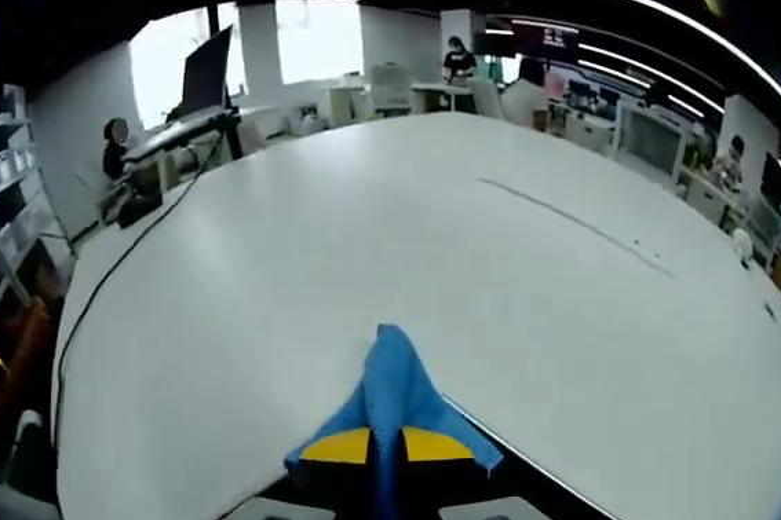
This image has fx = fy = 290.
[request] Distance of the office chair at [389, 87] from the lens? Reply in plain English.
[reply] Along the camera's viewing axis, the office chair at [389, 87] is 263.9 cm out.
